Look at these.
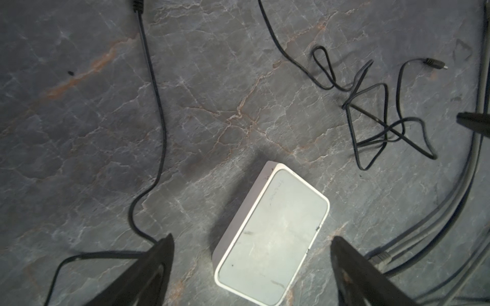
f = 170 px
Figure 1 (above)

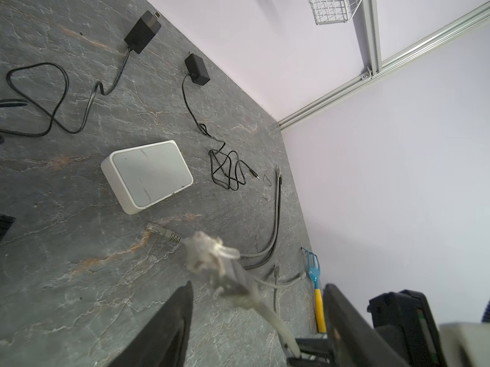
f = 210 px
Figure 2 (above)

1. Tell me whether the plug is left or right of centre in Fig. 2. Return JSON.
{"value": "left"}
